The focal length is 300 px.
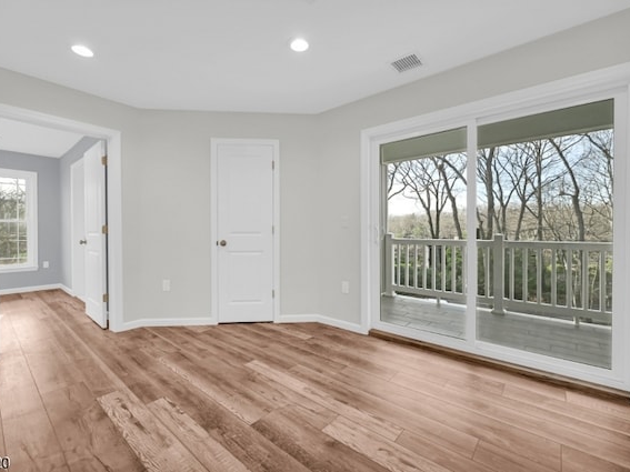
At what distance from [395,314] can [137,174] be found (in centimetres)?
331

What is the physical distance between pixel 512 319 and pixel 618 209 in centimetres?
157

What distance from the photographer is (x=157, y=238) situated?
3.26 m

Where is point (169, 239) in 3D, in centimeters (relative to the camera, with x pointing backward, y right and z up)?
(-328, -163, -4)

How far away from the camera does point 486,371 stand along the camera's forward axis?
230 cm

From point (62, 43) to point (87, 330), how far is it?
2.67 m

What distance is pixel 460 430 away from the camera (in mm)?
1606

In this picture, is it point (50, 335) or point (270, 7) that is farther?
point (50, 335)

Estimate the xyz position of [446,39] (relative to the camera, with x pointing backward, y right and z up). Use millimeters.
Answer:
(-2110, 907, 1369)

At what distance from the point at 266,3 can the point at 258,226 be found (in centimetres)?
212

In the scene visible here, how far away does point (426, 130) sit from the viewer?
2723mm

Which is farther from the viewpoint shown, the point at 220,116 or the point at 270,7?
the point at 220,116

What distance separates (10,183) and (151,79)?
4.46m

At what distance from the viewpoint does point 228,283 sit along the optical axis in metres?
3.38

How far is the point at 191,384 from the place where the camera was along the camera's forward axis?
2.02 metres

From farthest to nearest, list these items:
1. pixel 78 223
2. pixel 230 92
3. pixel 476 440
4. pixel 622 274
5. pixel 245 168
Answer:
pixel 78 223 → pixel 245 168 → pixel 230 92 → pixel 622 274 → pixel 476 440

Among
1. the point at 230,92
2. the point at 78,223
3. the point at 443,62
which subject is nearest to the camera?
the point at 443,62

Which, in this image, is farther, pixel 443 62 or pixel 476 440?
pixel 443 62

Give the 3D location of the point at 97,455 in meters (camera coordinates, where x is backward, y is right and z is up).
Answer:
(-1.36, -1.02, -1.03)

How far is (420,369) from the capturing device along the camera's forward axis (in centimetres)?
232

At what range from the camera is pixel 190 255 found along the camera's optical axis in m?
3.32

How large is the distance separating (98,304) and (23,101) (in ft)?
6.87

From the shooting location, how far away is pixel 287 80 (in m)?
2.65
